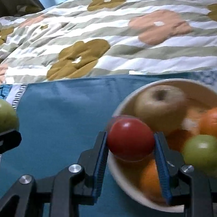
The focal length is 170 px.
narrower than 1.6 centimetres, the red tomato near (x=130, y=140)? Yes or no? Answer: No.
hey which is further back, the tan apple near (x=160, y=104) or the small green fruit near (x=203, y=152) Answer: The tan apple.
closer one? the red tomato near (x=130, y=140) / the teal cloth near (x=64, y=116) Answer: The red tomato.
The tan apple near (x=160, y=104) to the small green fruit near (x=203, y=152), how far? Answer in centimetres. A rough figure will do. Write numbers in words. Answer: Eight centimetres.
